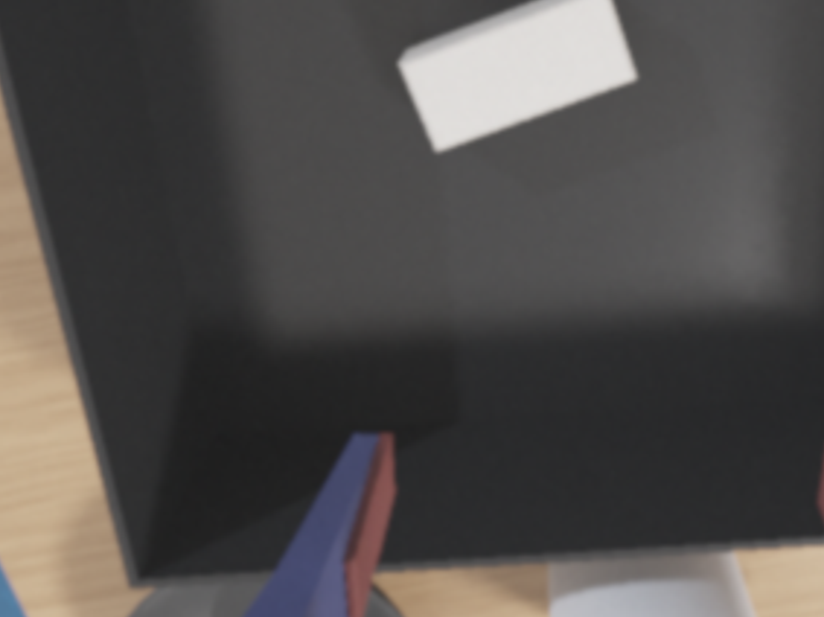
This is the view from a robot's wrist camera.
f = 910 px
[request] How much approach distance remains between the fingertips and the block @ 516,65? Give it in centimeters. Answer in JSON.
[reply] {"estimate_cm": 17.9}
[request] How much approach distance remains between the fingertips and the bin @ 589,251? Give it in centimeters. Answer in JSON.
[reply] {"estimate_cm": 20.6}
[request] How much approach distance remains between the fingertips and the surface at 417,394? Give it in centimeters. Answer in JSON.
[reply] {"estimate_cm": 20.1}
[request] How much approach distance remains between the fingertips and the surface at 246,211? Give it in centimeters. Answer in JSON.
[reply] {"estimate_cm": 20.0}
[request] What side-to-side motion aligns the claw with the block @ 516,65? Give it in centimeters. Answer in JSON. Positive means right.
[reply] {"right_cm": -2.2}
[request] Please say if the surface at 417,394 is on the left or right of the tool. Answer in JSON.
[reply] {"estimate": "left"}
